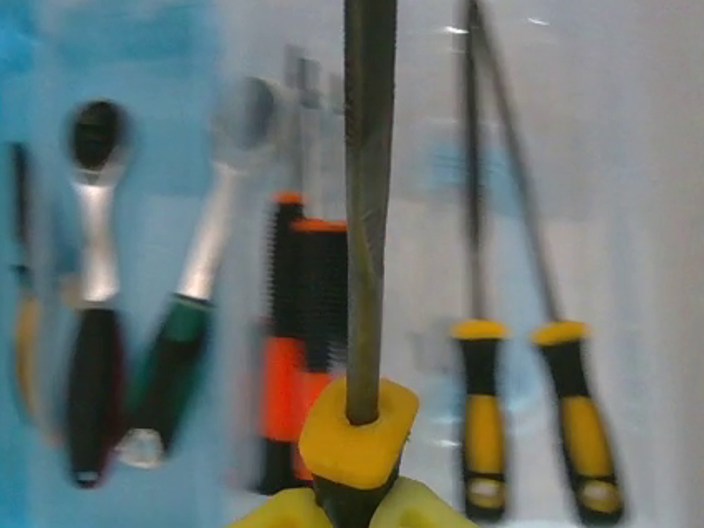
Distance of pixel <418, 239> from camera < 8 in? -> no
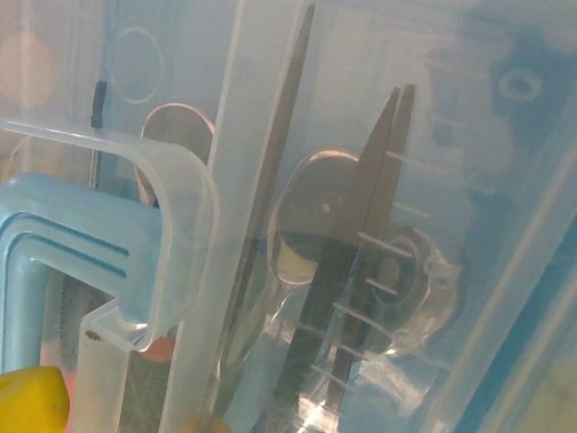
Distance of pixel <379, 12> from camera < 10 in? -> yes
